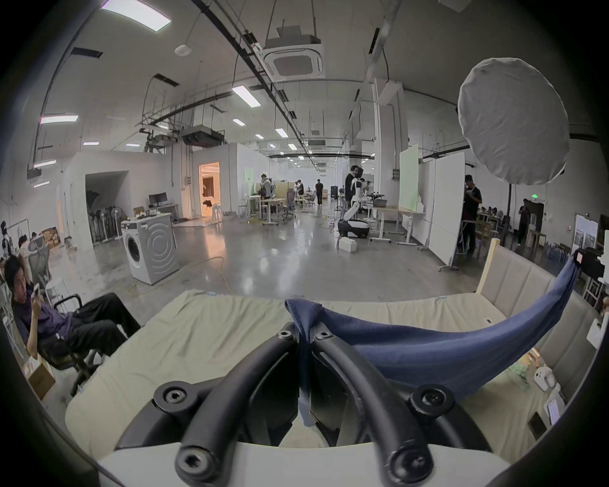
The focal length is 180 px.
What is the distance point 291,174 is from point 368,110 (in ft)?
13.05

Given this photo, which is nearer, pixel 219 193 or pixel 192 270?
pixel 192 270

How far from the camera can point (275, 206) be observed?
5859 mm

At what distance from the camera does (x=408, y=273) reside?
2237 millimetres

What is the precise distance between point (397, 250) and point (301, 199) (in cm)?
426.3

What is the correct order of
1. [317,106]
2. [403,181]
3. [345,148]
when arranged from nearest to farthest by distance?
1. [403,181]
2. [317,106]
3. [345,148]

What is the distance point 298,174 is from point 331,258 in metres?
5.06

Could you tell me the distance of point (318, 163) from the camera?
6699 millimetres

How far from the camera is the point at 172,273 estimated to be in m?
2.14

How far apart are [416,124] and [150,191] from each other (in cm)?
995.5

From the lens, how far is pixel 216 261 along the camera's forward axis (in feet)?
8.86

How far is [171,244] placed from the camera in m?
2.07

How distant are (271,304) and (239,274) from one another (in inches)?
61.70

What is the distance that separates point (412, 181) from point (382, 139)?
2469 mm

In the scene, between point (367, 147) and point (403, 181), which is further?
point (367, 147)

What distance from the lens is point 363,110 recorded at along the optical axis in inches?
206.11

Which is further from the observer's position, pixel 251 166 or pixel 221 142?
pixel 251 166

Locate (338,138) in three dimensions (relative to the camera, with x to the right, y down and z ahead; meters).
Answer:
(1.445, -4.579, 6.852)

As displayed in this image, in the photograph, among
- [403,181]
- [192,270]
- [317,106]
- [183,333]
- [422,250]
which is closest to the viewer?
[183,333]

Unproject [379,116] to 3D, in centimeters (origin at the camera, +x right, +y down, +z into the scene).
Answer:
(242.3, -413.4, 458.8)

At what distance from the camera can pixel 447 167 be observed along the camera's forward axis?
7.208 feet

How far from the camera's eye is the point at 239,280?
2158 millimetres

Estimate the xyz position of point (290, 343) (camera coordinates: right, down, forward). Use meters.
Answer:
(-0.007, 0.050, 0.082)
